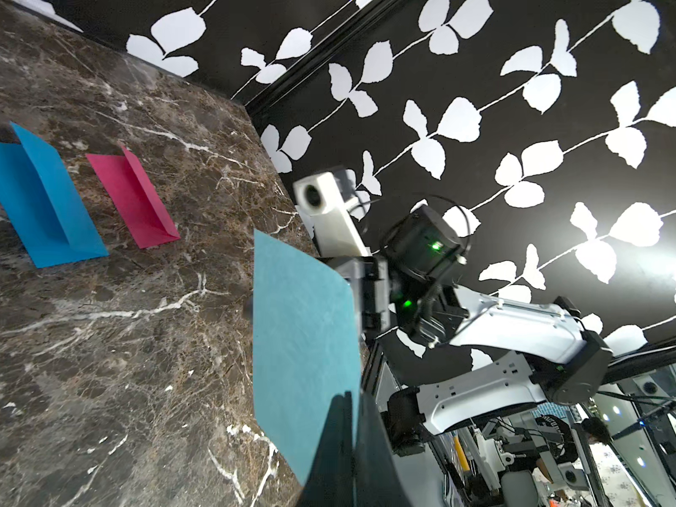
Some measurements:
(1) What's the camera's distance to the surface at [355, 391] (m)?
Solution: roughly 0.088 m
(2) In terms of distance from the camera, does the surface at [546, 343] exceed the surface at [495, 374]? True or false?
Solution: false
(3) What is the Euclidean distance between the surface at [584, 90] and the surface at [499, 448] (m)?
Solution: roughly 1.341 m
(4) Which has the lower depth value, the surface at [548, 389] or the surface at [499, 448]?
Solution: the surface at [548, 389]
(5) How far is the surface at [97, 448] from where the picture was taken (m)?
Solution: roughly 0.252 m
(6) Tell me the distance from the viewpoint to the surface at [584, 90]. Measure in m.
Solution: roughly 0.595 m
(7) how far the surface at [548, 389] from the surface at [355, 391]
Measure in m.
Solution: roughly 0.434 m
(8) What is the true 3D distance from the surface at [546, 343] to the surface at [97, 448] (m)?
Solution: roughly 0.471 m
